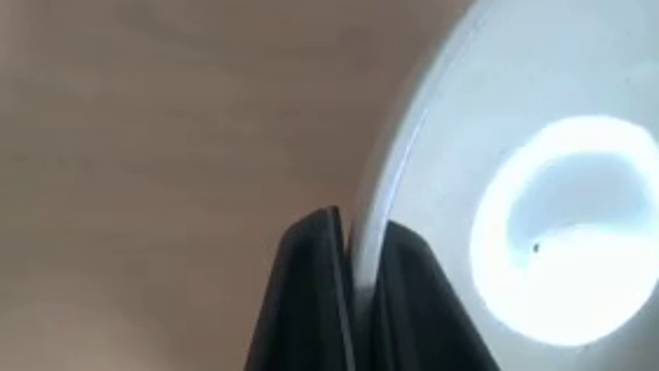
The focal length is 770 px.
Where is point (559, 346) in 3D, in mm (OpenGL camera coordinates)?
(55, -39, -183)

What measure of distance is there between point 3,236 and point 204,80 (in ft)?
0.209

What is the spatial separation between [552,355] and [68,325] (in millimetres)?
113

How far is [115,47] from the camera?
192mm

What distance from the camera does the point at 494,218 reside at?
0.175m

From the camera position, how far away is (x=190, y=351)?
0.171 metres

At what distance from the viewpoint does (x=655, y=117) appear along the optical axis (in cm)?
17.6

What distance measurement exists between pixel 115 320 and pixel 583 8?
115 mm

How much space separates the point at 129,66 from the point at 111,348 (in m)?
0.070

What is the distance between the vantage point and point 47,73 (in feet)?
0.599

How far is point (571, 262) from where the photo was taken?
18.3cm

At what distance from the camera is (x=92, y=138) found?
0.181 meters

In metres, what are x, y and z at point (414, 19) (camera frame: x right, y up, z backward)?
(0.024, 0.047, -0.231)

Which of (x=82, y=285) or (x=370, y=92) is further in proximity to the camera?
(x=370, y=92)

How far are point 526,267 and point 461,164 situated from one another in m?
0.035

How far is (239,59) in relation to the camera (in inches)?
8.02

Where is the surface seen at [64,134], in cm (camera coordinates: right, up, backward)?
(-6.2, 1.2, -17.9)

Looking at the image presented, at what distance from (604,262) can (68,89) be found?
0.134 meters

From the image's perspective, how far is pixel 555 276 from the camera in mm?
182

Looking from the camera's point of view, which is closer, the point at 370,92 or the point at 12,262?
the point at 12,262
